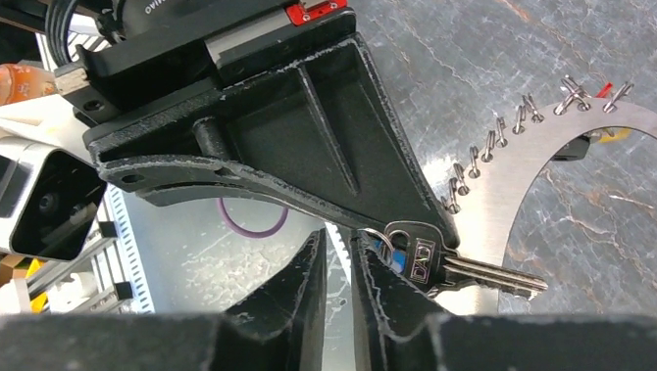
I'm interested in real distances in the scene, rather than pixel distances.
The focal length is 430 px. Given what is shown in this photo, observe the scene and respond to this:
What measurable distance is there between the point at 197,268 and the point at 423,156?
364 millimetres

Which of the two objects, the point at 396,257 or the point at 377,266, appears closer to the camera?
the point at 377,266

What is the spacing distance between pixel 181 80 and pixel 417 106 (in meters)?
0.355

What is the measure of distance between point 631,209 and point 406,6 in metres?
0.311

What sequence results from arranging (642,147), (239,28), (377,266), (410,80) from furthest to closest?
(410,80)
(642,147)
(239,28)
(377,266)

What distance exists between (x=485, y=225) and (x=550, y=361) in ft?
0.380

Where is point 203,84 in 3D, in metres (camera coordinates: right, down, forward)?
(-0.042, -0.034, 0.145)

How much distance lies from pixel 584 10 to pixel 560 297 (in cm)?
27.0

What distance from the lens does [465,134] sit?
0.438 m

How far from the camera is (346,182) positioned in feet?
0.492

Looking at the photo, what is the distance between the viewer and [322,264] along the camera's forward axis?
4.61 inches

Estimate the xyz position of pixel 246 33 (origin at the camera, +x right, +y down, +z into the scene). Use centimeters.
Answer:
(-2.7, -5.0, 14.0)

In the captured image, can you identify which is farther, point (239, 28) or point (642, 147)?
point (642, 147)

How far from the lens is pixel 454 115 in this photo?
0.446 metres

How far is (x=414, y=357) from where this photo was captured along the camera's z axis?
0.042 metres

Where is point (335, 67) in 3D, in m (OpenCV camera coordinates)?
(0.003, -0.043, 0.154)

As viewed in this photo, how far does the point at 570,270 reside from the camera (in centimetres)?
38.2

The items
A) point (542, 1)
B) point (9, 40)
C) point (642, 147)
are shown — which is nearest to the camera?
point (642, 147)

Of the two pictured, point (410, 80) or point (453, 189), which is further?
point (410, 80)

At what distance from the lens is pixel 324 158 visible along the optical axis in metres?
0.152

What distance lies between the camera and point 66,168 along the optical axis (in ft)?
0.552

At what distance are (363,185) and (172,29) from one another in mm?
81

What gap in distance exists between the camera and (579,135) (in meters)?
0.147
